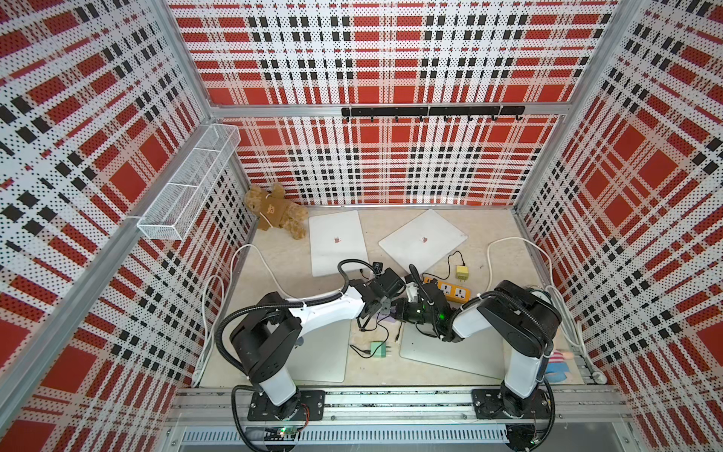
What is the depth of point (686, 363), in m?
0.60
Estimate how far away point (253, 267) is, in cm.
104.3
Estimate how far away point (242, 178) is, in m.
1.10
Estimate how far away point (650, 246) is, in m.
0.68
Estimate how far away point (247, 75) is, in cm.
84.3
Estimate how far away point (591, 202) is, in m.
0.86
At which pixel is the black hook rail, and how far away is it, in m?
(420, 112), 0.900 m
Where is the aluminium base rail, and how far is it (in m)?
(356, 420), 0.739 m
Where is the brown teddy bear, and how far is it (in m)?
(272, 209), 1.115 m
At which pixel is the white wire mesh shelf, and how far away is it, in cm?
(169, 215), 69.5 cm
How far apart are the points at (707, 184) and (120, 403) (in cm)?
132.3
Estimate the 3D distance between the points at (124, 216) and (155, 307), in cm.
24.5
